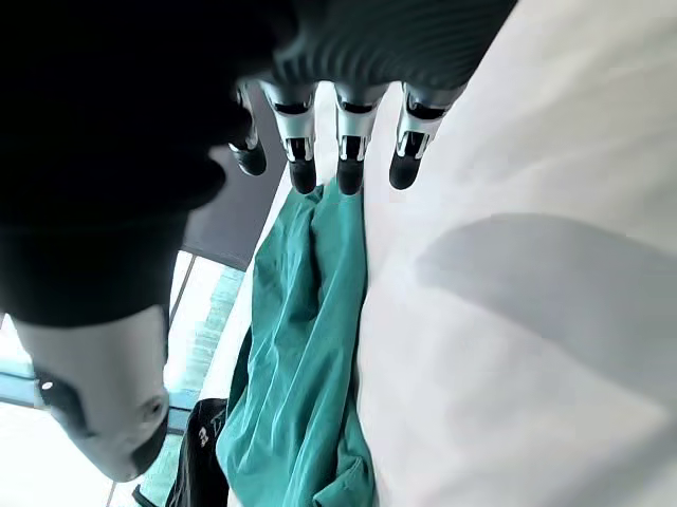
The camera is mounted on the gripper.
> which one is more distant the spot at (355, 300) or the spot at (597, 333)
spot at (355, 300)
> depth from camera for the spot at (126, 413)
I need it in m. Leave out the unit.
0.074
> distance from camera to the spot at (566, 100)? I need it in m. Leave out the unit.
0.150
> Looking at this photo, what's the depth of the spot at (465, 195)? I need it in m. Leave out the unit.
0.193
> I'm wondering how far the spot at (643, 456) is from the spot at (597, 333). I need it in m. Leave out the unit.
0.040
